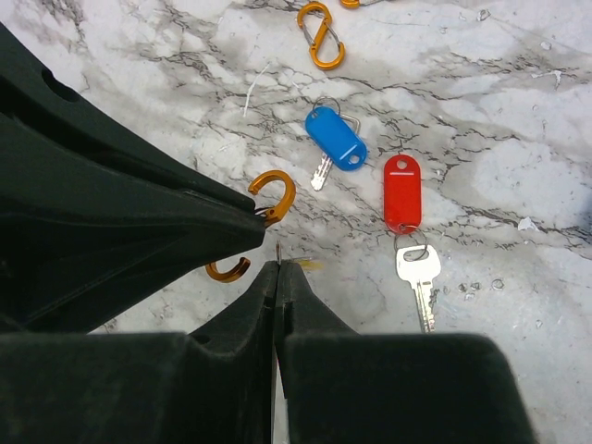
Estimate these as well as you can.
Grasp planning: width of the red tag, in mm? 21mm
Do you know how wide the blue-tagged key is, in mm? 21mm
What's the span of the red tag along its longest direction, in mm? 48mm
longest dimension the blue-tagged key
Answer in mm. 48mm
